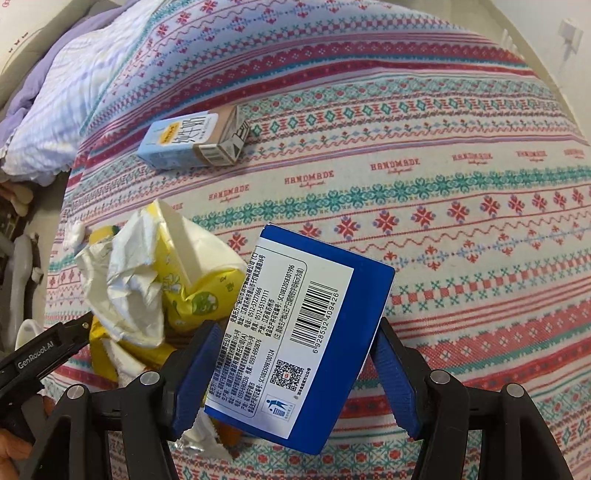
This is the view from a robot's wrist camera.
Where along the depth axis is point column 454, row 344, counting from the camera, in inches? No need to be exact.
5

Tell me if point column 298, row 249 is beyond 5 inches from the camera.
No.

Which of point column 113, row 221 and point column 500, row 275 is at the front, depth-wise?
point column 500, row 275

